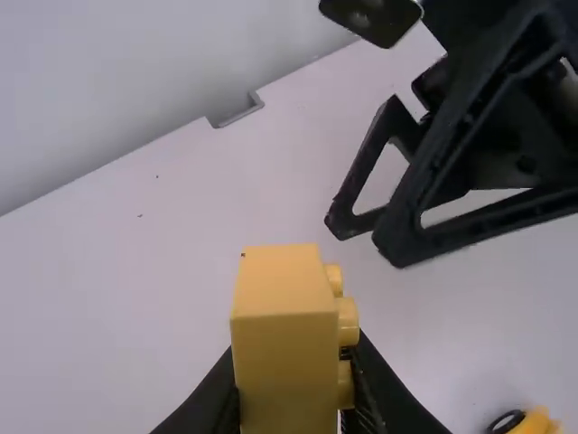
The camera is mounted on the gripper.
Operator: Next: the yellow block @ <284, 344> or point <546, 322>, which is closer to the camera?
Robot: The yellow block @ <284, 344>.
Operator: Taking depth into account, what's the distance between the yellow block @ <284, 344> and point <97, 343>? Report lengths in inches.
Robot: 11.4 inches.
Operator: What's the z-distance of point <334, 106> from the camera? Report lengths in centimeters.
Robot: 39.3 centimeters.
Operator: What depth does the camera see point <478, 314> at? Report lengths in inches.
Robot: 10.5 inches.
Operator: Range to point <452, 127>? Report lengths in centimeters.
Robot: 10.4 centimeters.
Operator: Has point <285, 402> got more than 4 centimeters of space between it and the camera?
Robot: Yes.
